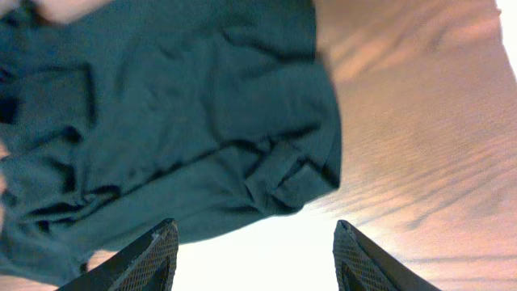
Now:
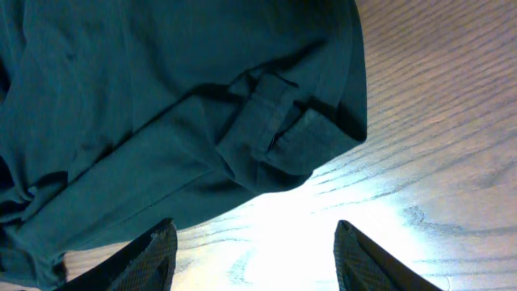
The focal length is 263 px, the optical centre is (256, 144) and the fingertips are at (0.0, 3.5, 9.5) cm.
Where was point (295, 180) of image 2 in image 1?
[291, 210]
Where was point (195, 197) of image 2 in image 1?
[218, 215]
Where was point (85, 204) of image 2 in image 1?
[129, 212]
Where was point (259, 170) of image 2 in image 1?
[269, 200]
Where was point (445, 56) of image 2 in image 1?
[386, 146]
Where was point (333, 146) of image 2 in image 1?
[318, 190]
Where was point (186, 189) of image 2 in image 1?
[212, 209]
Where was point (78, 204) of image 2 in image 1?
[124, 212]
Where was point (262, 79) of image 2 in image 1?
[279, 143]
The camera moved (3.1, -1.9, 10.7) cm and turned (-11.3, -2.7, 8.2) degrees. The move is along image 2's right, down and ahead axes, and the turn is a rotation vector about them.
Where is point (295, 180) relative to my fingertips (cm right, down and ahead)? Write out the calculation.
In image 1: (291, 210)
Lens distortion: small
Corrected for the turn = (291, 210) rotated by (11.3, 2.7, -8.2) degrees = (308, 151)
Shift in y = 151 - 180 = -29 px
Pixels from centre = 151 - 144 = 7 px
Depth = (focal length · move down - pixels from centre · move ahead) / shift = (263 · (-1.9) - 7 · 10.7) / (-29) = (-499.7 - 74.9) / (-29) = -574.6 / (-29) = 19.8 cm
Right of the camera = (x - centre x) · depth / focal length = (295 - 256) · 19.8 / 263 = 2.9 cm
Down from the camera = (y - centre y) · depth / focal length = (180 - 144) · 19.8 / 263 = 2.7 cm
From the fingertips = (right, down, depth) - fingertips = (2.9, 2.7, 19.8) - (0.0, 3.5, 9.5) = (2.9, -0.8, 10.3) cm
Between the fingers? no
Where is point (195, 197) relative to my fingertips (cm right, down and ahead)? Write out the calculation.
In image 1: (218, 215)
Lens distortion: small
Corrected for the turn = (218, 215) rotated by (11.3, 2.7, -8.2) degrees = (238, 165)
Shift in x = 238 - 195 = 43 px
Pixels from centre = 238 - 256 = -18 px
Depth = (focal length · move right - pixels from centre · move ahead) / shift = (263 · 3.1 - (-18) · 10.7) / 43 = (815.3 - (-192.6)) / 43 = 1007.9 / 43 = 23.4 cm
Right of the camera = (x - centre x) · depth / focal length = (195 - 256) · 23.4 / 263 = -5.4 cm
Down from the camera = (y - centre y) · depth / focal length = (197 - 144) · 23.4 / 263 = 4.7 cm
From the fingertips = (right, down, depth) - fingertips = (-5.4, 4.7, 23.4) - (0.0, 3.5, 9.5) = (-5.4, 1.2, 13.9) cm
Between the fingers? no
